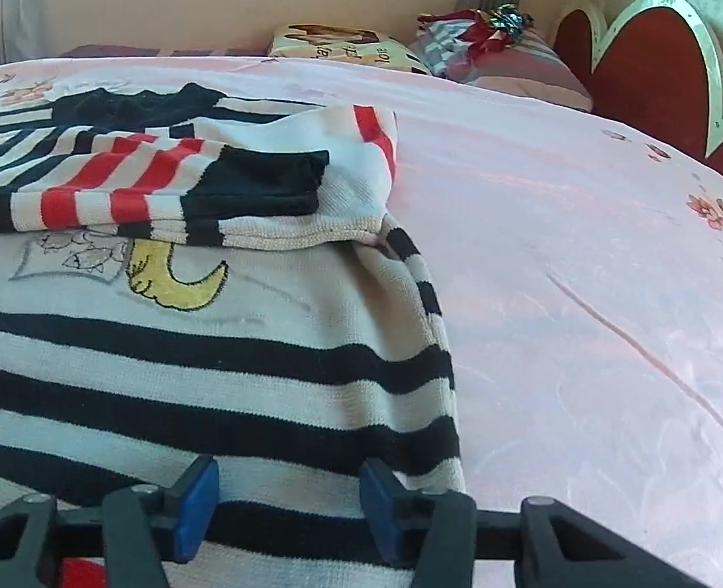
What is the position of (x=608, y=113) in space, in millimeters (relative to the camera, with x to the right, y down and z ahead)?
(852, -631, 1455)

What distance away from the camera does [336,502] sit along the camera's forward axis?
5.89 inches

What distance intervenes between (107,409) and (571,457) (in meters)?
0.187

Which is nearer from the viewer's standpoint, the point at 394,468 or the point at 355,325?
the point at 394,468

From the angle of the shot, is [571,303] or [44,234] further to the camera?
[571,303]

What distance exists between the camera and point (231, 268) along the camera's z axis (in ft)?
0.760

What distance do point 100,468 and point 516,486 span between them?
15.2cm

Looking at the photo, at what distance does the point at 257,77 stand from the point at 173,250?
1.096ft

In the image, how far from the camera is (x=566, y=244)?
1.054ft

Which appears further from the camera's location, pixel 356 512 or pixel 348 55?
pixel 348 55

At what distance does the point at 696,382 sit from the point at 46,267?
0.367 m

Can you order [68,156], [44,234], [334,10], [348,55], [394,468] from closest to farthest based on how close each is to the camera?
[394,468], [44,234], [68,156], [348,55], [334,10]

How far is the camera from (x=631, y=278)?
31.0 cm

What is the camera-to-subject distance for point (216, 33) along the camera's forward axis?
169.3cm

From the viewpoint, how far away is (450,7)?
1.754 m

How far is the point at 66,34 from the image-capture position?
1577 mm

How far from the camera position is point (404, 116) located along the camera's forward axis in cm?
45.8

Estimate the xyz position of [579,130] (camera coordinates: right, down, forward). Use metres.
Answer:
(0.278, -0.210, 0.557)

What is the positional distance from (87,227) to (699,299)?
0.419 meters

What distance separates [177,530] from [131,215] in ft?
0.643

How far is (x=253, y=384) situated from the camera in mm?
182

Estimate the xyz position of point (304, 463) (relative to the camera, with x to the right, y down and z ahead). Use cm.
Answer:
(-1.9, 5.7, 16.0)

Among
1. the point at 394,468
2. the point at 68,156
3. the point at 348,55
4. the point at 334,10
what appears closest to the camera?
the point at 394,468
